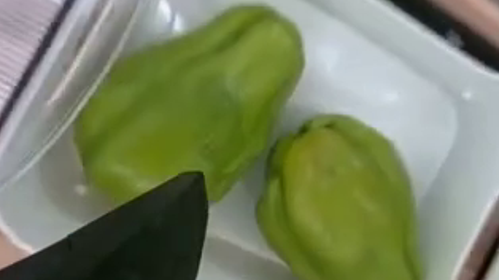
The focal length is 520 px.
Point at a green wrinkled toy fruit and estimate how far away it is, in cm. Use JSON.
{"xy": [337, 213], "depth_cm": 21.2}
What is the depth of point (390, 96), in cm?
27.1
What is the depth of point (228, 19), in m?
0.220
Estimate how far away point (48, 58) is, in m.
0.138
